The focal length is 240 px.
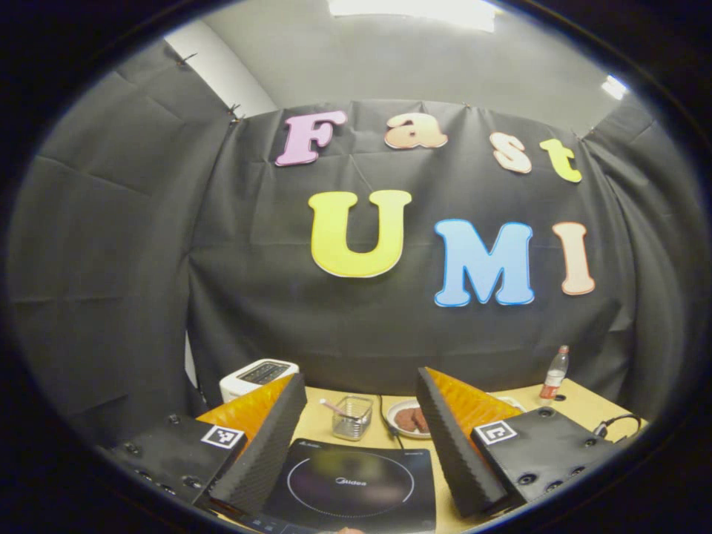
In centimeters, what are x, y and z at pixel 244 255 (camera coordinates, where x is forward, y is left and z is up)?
(80.0, 40.9, 4.9)

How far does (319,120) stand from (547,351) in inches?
58.47

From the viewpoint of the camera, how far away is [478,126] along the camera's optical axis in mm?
817

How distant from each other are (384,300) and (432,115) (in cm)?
98.2

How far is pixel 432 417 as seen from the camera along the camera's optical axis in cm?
9.3

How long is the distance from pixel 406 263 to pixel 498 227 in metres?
0.38

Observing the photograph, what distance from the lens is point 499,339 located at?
652 millimetres

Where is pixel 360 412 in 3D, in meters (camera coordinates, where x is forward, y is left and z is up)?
(0.471, -0.011, -0.398)

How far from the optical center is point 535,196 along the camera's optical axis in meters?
0.73

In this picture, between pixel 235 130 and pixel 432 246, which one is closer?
pixel 432 246

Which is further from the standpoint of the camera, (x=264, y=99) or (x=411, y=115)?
(x=264, y=99)

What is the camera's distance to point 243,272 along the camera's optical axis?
0.79 metres

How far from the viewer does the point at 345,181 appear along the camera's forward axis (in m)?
0.83

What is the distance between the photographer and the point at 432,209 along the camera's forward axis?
2.534ft

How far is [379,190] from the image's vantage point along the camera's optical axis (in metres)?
0.80

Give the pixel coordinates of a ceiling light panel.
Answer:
[413, 12]

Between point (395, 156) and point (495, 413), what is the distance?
0.95 metres
